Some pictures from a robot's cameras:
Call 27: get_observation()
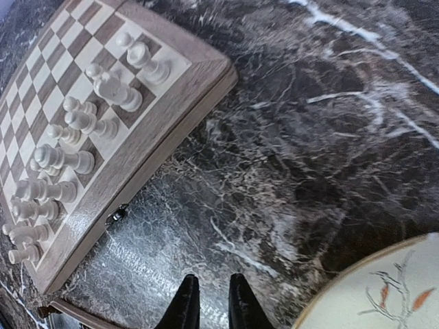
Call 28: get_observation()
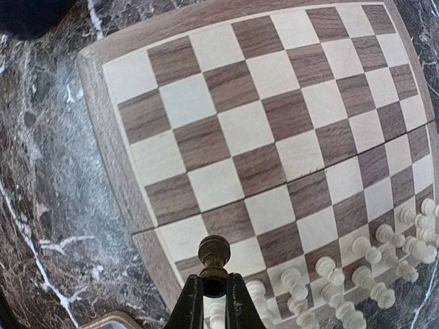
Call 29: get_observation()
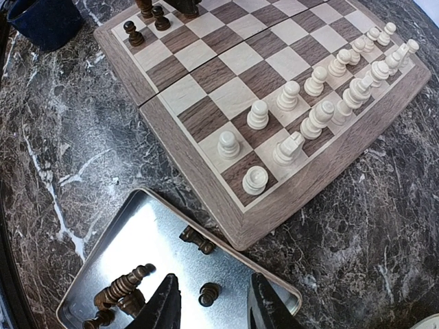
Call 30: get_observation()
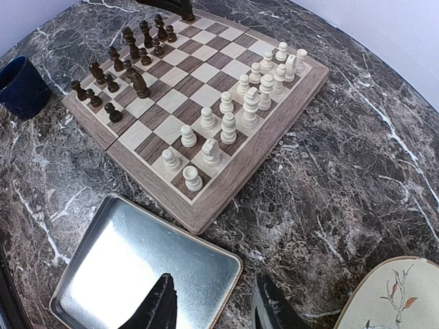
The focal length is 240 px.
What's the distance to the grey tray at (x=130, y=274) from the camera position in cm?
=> ~22.1 centimeters
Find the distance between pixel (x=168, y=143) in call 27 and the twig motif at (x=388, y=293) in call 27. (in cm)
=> ~18.4 centimeters
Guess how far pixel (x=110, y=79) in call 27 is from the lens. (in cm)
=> ~12.8 centimeters
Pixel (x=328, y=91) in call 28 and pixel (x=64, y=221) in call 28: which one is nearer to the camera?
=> Pixel (x=328, y=91) in call 28
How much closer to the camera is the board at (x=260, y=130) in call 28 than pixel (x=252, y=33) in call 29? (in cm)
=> 4.7 centimeters
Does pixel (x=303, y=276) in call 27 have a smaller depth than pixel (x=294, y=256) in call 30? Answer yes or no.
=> Yes
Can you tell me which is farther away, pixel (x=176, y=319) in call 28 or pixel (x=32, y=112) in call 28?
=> Pixel (x=32, y=112) in call 28
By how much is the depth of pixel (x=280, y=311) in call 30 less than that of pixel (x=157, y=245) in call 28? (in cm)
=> 9.3 centimeters
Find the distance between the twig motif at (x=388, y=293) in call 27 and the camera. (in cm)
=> ~10.8 centimeters
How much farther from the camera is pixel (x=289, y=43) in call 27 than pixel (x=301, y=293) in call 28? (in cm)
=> 2.3 centimeters
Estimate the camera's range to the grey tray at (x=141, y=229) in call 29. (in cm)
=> ~19.1 centimeters
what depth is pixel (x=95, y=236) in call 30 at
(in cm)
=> ~24.0 centimeters
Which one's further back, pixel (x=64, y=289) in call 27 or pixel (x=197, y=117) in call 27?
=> Pixel (x=64, y=289) in call 27
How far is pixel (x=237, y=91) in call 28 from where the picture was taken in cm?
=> ~14.9 centimeters
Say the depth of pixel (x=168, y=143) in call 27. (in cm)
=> ~16.1 centimeters
